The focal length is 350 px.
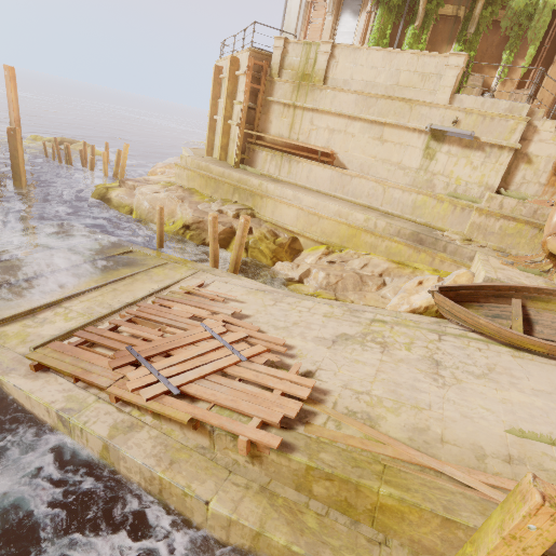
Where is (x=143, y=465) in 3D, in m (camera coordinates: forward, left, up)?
(4.94, 1.97, -2.75)

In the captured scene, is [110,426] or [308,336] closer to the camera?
[110,426]

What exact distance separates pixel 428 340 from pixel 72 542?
7.64 meters

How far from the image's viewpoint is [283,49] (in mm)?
15757

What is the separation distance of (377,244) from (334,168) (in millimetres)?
4345

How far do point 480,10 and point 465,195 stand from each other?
902 cm

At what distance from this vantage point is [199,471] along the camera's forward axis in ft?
16.2

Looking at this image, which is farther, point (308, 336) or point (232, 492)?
point (308, 336)

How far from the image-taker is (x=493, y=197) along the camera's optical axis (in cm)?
1179

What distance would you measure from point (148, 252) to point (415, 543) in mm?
11844

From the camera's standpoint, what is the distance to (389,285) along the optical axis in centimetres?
1159

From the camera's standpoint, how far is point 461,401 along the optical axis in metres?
6.02

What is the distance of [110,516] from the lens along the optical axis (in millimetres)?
5193

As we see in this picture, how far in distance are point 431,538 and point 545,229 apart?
9487 mm

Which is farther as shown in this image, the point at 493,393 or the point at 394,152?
the point at 394,152

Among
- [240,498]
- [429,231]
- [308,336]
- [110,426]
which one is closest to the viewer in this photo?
[240,498]

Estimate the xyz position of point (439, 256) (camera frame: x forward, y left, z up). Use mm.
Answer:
(11758, -5540, 711)

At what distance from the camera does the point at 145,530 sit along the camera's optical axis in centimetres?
503

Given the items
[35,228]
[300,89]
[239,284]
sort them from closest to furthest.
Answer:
[239,284]
[35,228]
[300,89]

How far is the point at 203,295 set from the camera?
995cm

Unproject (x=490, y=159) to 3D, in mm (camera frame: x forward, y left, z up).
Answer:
(12177, -7433, 4112)

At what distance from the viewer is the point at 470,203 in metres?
12.5

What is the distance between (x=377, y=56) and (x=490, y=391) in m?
12.9
